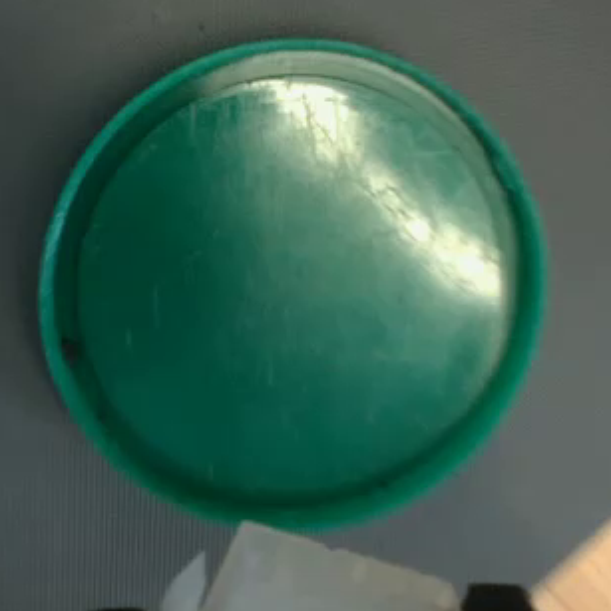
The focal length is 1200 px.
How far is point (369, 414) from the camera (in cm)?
22.0
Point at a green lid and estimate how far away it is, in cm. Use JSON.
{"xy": [291, 299], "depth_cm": 21.1}
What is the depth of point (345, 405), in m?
0.219
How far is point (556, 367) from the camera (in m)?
0.223
